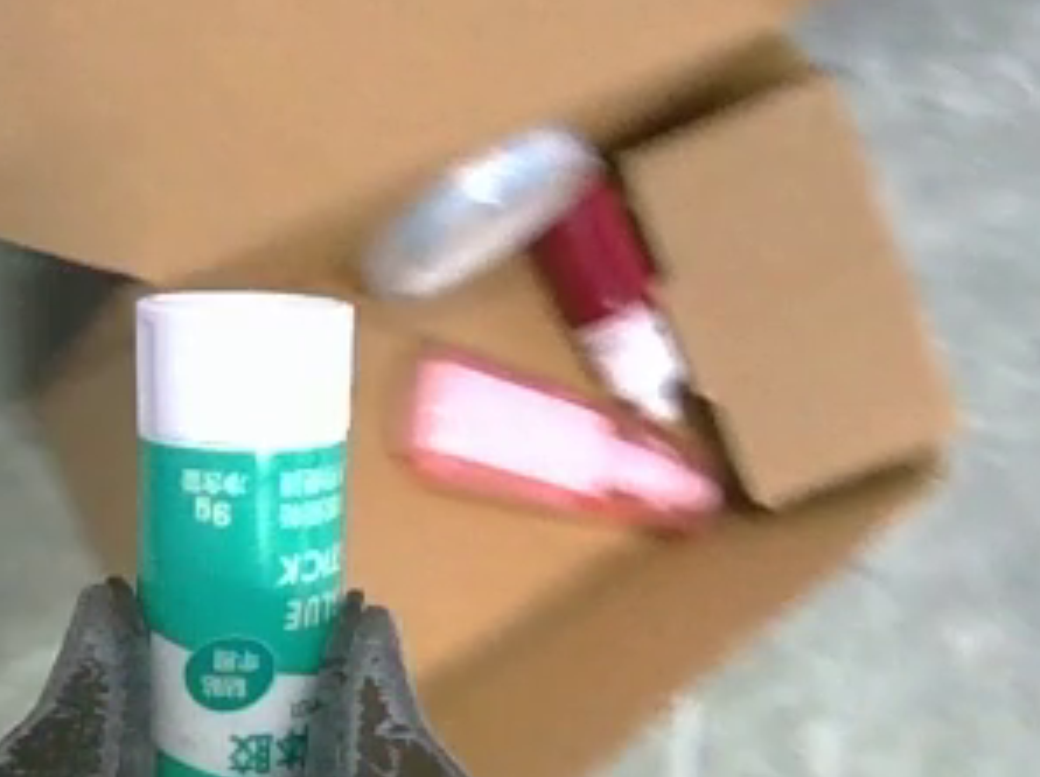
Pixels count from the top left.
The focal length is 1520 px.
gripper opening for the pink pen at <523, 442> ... 2.5 cm
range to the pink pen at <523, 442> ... 31.2 cm
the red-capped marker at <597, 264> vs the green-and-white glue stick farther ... The red-capped marker
